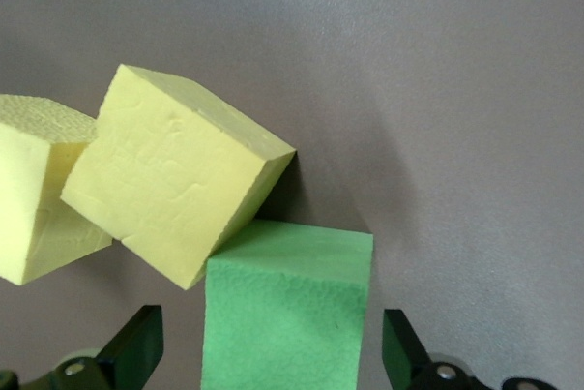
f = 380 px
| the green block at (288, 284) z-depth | 5 in |
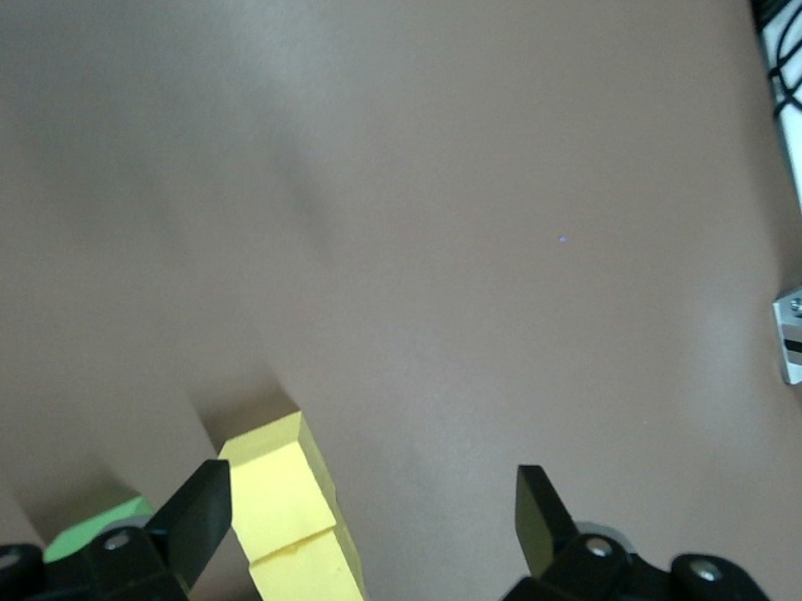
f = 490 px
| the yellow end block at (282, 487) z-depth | 12 in |
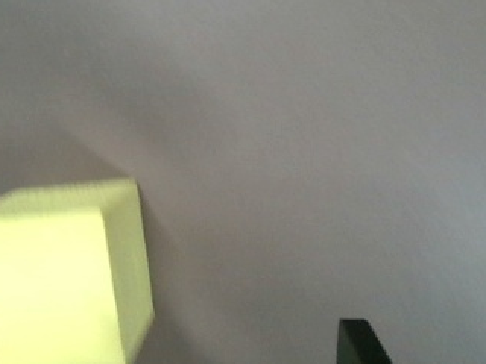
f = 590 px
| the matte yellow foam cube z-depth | 9 in |
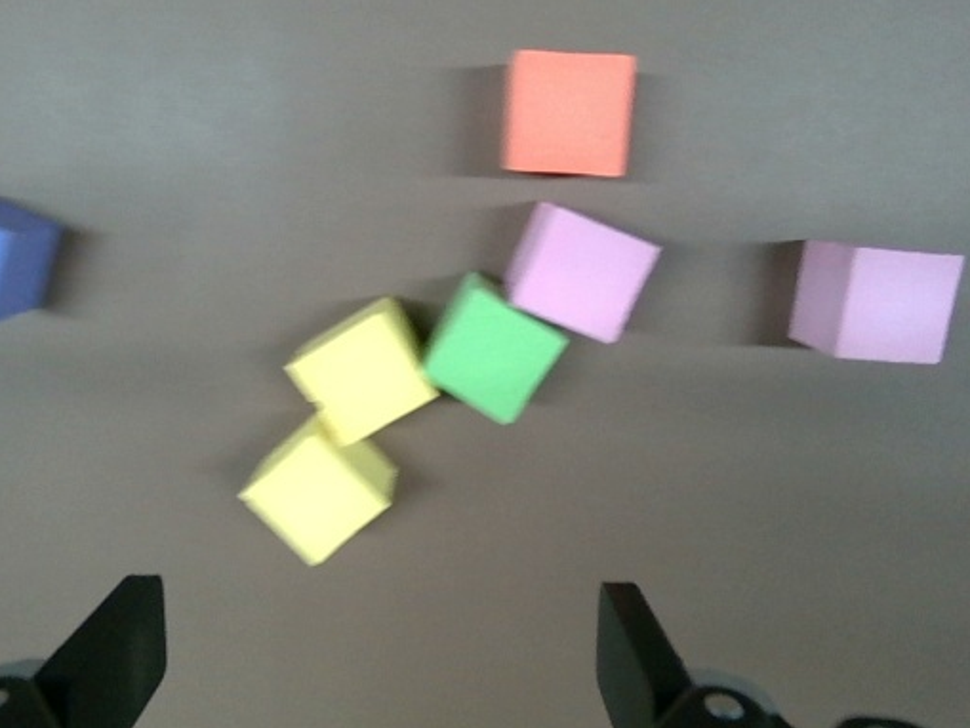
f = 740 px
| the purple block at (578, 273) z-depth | 16 in |
